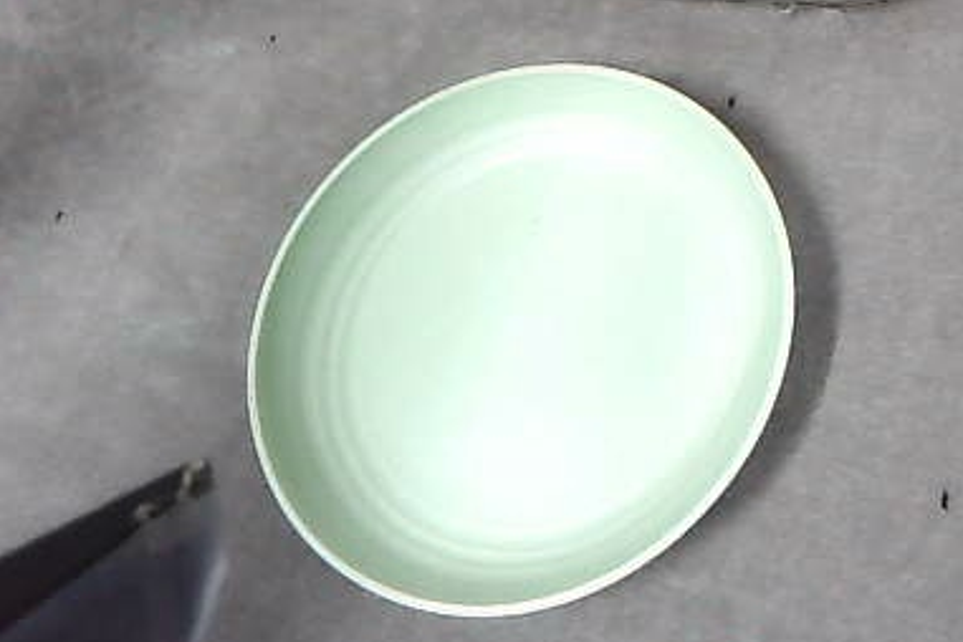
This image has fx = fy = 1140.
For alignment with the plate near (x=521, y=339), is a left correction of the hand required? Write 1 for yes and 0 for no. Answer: 1
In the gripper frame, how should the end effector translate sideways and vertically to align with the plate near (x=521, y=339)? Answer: Shift 0.036 m to the left and 0.099 m down.
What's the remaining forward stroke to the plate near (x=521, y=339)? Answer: 0.258 m in the pointing direction.
